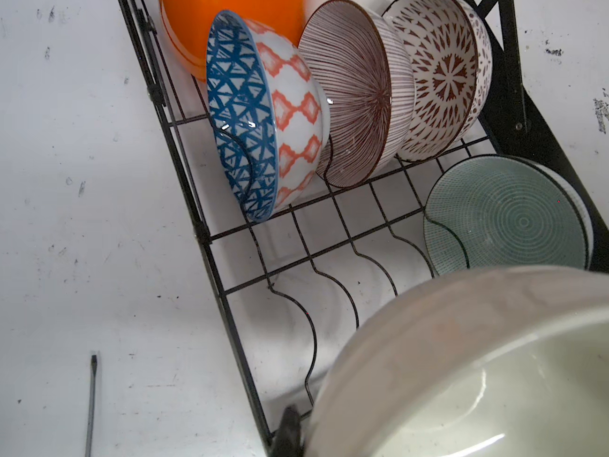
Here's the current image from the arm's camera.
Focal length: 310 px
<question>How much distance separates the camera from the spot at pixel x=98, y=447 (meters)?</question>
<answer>0.198 m.</answer>
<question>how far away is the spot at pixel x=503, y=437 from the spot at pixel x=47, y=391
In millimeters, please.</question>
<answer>256 mm.</answer>
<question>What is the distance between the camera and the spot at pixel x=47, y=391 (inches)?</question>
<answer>8.0 in.</answer>
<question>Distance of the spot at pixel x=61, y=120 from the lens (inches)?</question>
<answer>10.0 in.</answer>
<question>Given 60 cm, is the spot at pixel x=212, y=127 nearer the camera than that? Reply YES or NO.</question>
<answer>YES.</answer>
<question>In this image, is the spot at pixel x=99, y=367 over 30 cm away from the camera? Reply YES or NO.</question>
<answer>NO.</answer>
